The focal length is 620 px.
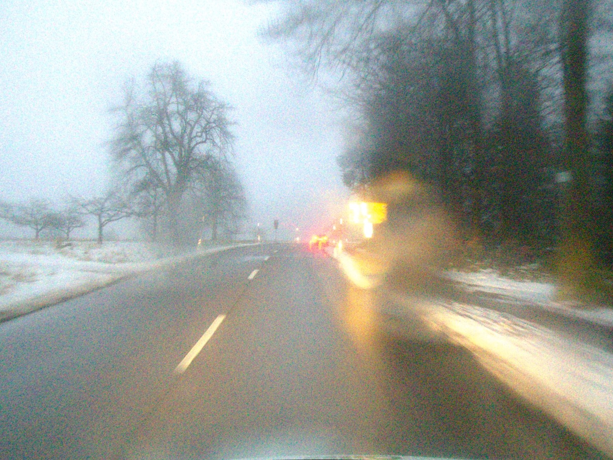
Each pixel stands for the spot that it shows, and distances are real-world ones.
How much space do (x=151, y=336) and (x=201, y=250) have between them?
98.5 ft

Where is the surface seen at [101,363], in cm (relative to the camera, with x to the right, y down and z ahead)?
(-231, 143, 703)

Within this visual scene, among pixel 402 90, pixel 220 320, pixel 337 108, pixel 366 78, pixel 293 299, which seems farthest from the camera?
pixel 337 108

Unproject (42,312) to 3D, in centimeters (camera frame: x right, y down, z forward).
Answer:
(-496, 149, 1176)

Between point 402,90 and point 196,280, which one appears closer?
point 196,280

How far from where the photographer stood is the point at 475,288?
752 inches

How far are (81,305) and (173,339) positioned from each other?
479cm

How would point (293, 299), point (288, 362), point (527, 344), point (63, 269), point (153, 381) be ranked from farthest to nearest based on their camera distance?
1. point (63, 269)
2. point (293, 299)
3. point (527, 344)
4. point (288, 362)
5. point (153, 381)

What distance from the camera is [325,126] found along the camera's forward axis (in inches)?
1833

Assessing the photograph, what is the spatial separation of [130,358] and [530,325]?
19.1ft

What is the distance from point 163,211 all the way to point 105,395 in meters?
42.3

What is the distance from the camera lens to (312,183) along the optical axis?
54705 millimetres

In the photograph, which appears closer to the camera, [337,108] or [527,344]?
[527,344]

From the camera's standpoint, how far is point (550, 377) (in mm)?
6185

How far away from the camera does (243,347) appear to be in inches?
319

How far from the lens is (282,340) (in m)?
8.53

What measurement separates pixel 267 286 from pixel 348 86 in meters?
5.68

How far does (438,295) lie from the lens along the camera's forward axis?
15109 millimetres

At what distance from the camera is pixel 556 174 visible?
1349 centimetres

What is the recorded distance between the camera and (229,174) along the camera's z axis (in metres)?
56.2

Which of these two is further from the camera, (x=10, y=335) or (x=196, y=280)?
(x=196, y=280)

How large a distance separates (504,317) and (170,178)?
130ft

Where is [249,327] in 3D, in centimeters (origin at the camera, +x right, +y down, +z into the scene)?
(-87, 143, 961)
